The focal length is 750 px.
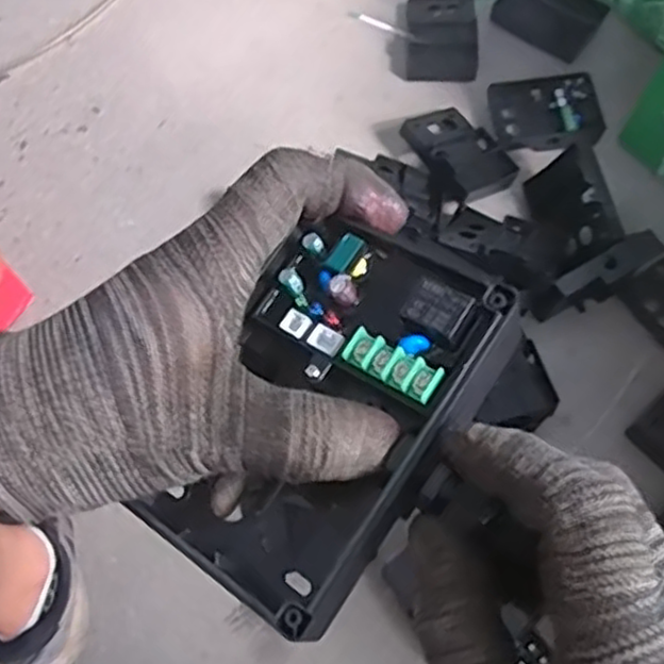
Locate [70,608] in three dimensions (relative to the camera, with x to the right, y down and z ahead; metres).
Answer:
(-0.241, 0.255, 0.685)

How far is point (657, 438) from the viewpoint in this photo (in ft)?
2.506

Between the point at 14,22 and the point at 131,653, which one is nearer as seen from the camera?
the point at 131,653

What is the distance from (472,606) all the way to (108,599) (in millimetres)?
617

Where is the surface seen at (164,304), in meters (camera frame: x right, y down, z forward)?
(-0.051, -0.008, 0.228)

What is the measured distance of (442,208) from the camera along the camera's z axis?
0.860 metres

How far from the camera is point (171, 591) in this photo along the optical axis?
742mm

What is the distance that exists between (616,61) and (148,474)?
36.33 inches

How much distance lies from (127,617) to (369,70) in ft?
2.291

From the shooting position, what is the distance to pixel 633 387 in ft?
2.681

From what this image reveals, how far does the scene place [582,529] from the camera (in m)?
0.185

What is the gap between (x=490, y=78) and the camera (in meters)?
0.933

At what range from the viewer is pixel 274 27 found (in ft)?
3.216

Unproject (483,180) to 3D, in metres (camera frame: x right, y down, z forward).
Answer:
(0.170, -0.171, 0.859)

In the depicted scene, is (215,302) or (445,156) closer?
(215,302)

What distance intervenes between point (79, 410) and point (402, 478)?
96 millimetres

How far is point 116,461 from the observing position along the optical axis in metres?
0.216

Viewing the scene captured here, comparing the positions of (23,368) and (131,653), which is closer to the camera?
(23,368)

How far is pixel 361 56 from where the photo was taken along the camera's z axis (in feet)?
3.171

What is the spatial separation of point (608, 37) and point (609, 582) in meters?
0.938

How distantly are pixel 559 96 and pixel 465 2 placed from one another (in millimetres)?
177

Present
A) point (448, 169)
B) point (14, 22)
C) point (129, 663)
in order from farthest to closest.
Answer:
point (14, 22)
point (448, 169)
point (129, 663)

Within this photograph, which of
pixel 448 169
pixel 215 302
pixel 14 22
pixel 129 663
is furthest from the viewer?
pixel 14 22
